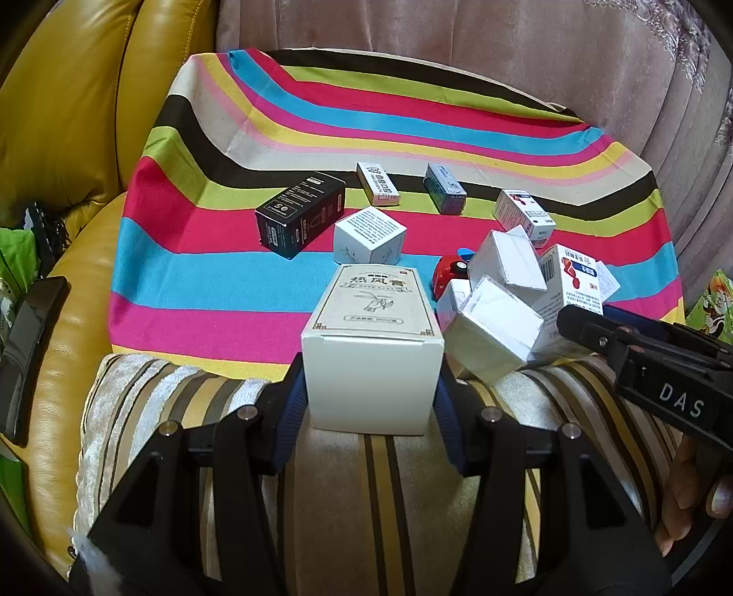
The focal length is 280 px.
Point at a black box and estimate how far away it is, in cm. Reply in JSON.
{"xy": [300, 213], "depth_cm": 21.7}
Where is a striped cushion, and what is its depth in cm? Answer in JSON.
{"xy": [348, 504], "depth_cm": 8.3}
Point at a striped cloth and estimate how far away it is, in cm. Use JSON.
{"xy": [321, 124], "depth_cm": 43.2}
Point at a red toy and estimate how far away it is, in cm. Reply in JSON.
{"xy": [449, 273], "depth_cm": 20.5}
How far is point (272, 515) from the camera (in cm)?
7.6
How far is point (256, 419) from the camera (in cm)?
7.3
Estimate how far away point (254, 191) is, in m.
0.293
